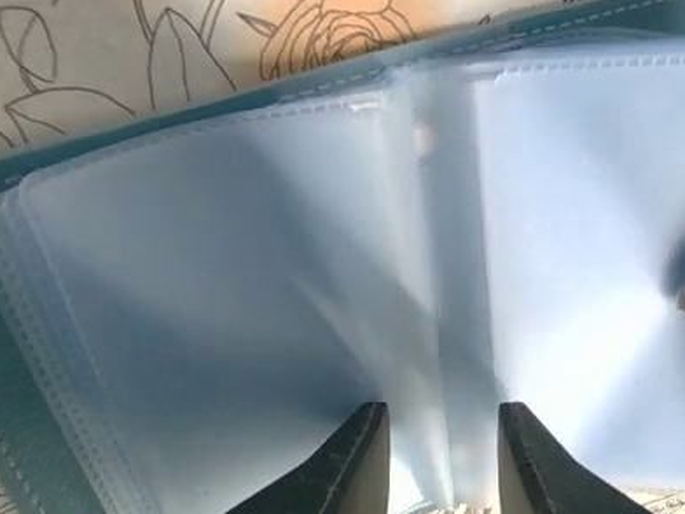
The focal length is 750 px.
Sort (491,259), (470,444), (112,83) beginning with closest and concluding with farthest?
(112,83)
(491,259)
(470,444)

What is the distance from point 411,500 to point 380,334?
48 mm

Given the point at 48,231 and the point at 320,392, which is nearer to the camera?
the point at 48,231

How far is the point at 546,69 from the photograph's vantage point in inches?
4.65

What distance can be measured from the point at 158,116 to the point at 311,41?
2.6 cm

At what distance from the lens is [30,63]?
110 millimetres

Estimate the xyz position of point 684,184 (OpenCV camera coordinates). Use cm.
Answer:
(5.9, -1.3, 12.3)

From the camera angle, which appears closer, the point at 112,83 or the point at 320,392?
the point at 112,83

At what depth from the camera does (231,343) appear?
0.132m

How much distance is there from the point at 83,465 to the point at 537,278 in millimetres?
86

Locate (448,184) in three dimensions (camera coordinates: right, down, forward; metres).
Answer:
(0.019, -0.012, 0.130)

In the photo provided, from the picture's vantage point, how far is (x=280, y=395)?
139 mm

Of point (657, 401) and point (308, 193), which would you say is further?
point (657, 401)

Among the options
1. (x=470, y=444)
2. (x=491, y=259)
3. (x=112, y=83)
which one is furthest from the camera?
(x=470, y=444)

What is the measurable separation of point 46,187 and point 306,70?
1.65 inches

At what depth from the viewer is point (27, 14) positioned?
108mm

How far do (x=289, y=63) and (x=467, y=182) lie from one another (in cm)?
3.5

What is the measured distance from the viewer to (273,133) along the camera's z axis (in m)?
0.120

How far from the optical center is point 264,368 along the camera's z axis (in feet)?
0.444

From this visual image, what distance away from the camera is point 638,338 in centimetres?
14.0

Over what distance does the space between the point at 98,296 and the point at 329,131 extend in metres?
0.044

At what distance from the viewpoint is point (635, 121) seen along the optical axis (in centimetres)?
12.0

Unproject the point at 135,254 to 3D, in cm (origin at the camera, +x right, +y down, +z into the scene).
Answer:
(-3.1, 0.0, 12.2)
